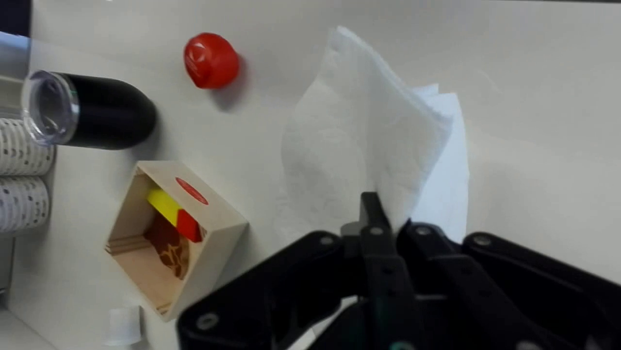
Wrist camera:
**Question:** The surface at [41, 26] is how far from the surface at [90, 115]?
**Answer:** I'd say 32.9 cm.

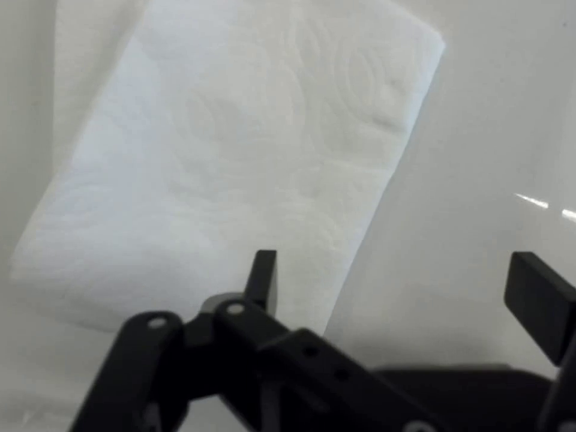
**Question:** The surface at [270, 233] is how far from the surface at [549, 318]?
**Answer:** I'd say 13.4 cm.

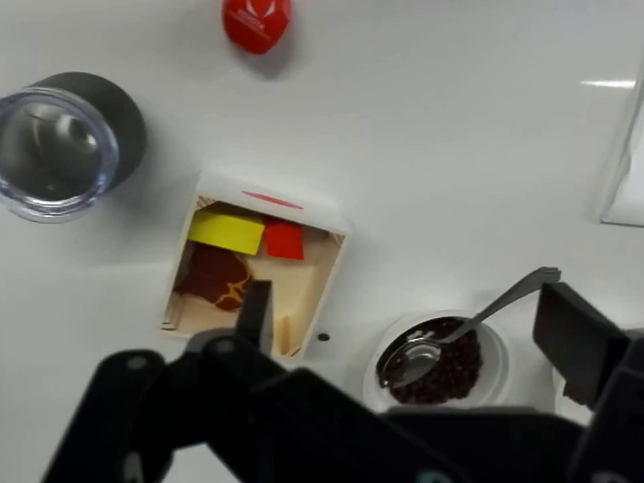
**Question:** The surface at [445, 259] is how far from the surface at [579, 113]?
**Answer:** I'd say 18.2 cm.

